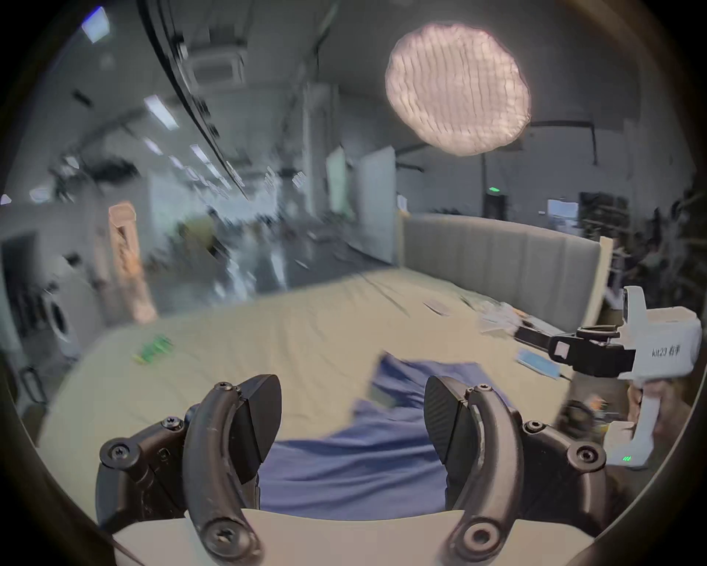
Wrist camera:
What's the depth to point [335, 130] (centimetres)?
541.7 centimetres

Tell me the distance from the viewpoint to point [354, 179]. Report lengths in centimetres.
390.6 centimetres

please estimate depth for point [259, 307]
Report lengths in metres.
0.916 metres

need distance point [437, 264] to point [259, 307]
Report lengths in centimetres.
96.4 centimetres

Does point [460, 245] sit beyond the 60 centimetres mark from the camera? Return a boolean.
true

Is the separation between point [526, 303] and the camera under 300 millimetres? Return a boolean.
false

